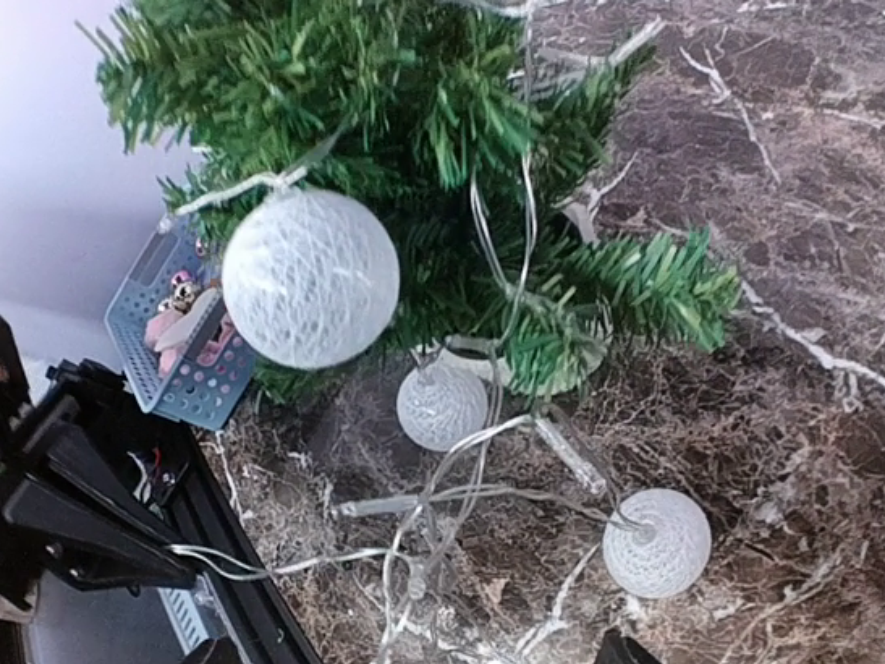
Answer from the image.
The arm must reach the white ball located at (309, 268), starting from the fluffy white ornament located at (442, 400); which direction across the image is that, right or left?
Left
Would the tree located at (248, 80) have to move leftward in the picture to reach its centre?
No
If a depth image from this camera shows near things brighter, would the white ball located at (309, 268) appear darker than the fluffy white ornament located at (442, 400)?
No
If this photo were mirrored horizontally, would the white ball located at (309, 268) appear to the right or left of the fluffy white ornament located at (442, 400)?
Right
